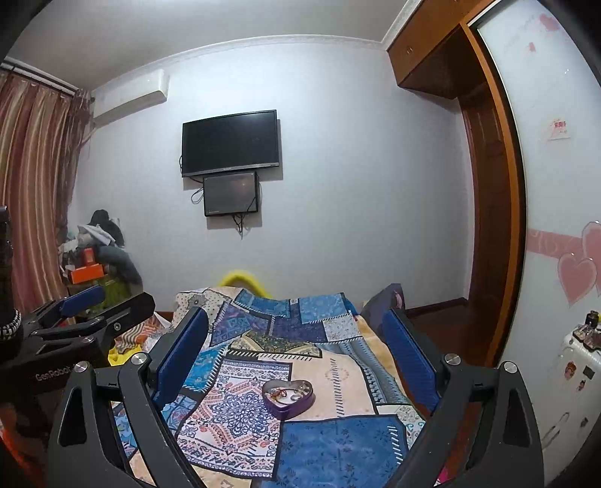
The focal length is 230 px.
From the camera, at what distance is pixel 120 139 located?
58.77 inches

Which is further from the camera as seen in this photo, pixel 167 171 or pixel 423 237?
pixel 423 237

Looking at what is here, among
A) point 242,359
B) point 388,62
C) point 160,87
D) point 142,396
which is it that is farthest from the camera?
point 388,62

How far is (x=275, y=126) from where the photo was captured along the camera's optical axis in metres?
1.48

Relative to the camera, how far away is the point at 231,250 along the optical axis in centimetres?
167.1

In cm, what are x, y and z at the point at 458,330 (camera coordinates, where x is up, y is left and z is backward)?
(-67.3, -134.6, -145.1)

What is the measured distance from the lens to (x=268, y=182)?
1.61m

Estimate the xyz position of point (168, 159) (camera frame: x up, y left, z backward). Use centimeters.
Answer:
(70.3, 98.2, -155.1)

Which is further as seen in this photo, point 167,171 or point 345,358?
point 167,171

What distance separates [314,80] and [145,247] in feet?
6.33

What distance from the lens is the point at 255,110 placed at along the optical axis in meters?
1.52

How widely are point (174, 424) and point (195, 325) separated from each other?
1.106 feet

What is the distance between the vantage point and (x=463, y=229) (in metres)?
1.71

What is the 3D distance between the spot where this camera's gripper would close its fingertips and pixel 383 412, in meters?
0.36

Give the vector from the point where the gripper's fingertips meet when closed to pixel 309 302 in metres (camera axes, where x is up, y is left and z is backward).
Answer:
(-0.201, -0.071, -0.868)

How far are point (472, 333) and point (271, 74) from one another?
262.9cm

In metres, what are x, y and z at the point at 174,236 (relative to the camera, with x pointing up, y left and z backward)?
(0.090, 0.918, -1.640)

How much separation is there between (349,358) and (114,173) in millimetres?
2209

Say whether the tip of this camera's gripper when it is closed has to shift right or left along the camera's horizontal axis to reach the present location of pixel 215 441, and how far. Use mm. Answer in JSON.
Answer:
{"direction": "left", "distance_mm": 125}

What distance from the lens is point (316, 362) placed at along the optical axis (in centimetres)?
52.3

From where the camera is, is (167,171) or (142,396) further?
(167,171)

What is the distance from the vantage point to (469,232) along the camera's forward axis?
170.1 cm

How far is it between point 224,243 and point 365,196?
1102mm

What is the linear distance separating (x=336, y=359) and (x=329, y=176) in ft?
4.45

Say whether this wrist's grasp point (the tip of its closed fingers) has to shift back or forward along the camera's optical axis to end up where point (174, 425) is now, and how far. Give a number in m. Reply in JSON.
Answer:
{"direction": "forward", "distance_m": 0.138}

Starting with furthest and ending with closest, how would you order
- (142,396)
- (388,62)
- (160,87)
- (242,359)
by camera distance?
(388,62) > (160,87) > (242,359) > (142,396)

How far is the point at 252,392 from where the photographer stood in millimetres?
424
